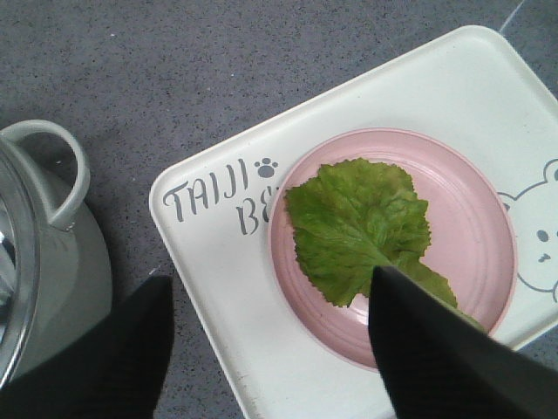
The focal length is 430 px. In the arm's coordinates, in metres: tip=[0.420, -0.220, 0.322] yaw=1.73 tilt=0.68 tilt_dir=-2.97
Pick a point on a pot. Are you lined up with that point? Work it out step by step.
Pot: at (55, 265)
Where the gripper would land, going straight down: (264, 315)
Offset right in the picture ≈ -0.123 m
Offset up in the picture ≈ 0.025 m
Picture right, in the arm's axes = (cos(yaw), sin(yaw)) = (cos(1.73), sin(1.73)) = (-0.159, 0.987)
Picture up, in the arm's axes = (-sin(yaw), cos(yaw)) = (-0.987, -0.159)
Move = offset right * picture right + offset up * picture up = -0.123 * (-0.159, 0.987) + 0.025 * (-0.987, -0.159) = (-0.005, -0.125) m
Goal = tip + move = (0.420, -0.220) + (-0.005, -0.125) = (0.415, -0.345) m
Distance to move = sqrt((-0.005)^2 + (-0.125)^2) = 0.125 m
Lined up (within 0.02 m)? 0.125 >= 0.02, so no
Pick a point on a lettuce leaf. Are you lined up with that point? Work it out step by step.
Lettuce leaf: at (357, 214)
Where the gripper would land, going straight down: (264, 315)
Offset right in the picture ≈ 0.078 m
Offset up in the picture ≈ 0.082 m
Picture right, in the arm's axes = (cos(yaw), sin(yaw)) = (cos(1.73), sin(1.73)) = (-0.159, 0.987)
Picture up, in the arm's axes = (-sin(yaw), cos(yaw)) = (-0.987, -0.159)
Move = offset right * picture right + offset up * picture up = 0.078 * (-0.159, 0.987) + 0.082 * (-0.987, -0.159) = (-0.093, 0.064) m
Goal = tip + move = (0.420, -0.220) + (-0.093, 0.064) = (0.327, -0.156) m
Distance to move = sqrt((-0.093)^2 + 0.064^2) = 0.113 m
Lined up (within 0.02 m)? 0.113 >= 0.02, so no
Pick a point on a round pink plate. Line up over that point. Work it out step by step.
Round pink plate: at (472, 250)
Where the gripper would land, going straight down: (264, 315)
Offset right in the picture ≈ 0.178 m
Offset up in the picture ≈ 0.054 m
Picture right, in the arm's axes = (cos(yaw), sin(yaw)) = (cos(1.73), sin(1.73)) = (-0.159, 0.987)
Picture up, in the arm's axes = (-sin(yaw), cos(yaw)) = (-0.987, -0.159)
Move = offset right * picture right + offset up * picture up = 0.178 * (-0.159, 0.987) + 0.054 * (-0.987, -0.159) = (-0.082, 0.167) m
Goal = tip + move = (0.420, -0.220) + (-0.082, 0.167) = (0.338, -0.053) m
Distance to move = sqrt((-0.082)^2 + 0.167^2) = 0.186 m
Lined up before moving (within 0.02 m)? 0.186 >= 0.02, so no
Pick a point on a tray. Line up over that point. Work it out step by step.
Tray: at (464, 91)
Where the gripper would land, going straight down: (264, 315)
Offset right in the picture ≈ 0.190 m
Offset up in the picture ≈ 0.208 m
Picture right, in the arm's axes = (cos(yaw), sin(yaw)) = (cos(1.73), sin(1.73)) = (-0.159, 0.987)
Picture up, in the arm's axes = (-sin(yaw), cos(yaw)) = (-0.987, -0.159)
Move = offset right * picture right + offset up * picture up = 0.190 * (-0.159, 0.987) + 0.208 * (-0.987, -0.159) = (-0.236, 0.154) m
Goal = tip + move = (0.420, -0.220) + (-0.236, 0.154) = (0.184, -0.066) m
Distance to move = sqrt((-0.236)^2 + 0.154^2) = 0.282 m
Lined up before moving (within 0.02 m)? 0.282 >= 0.02, so no
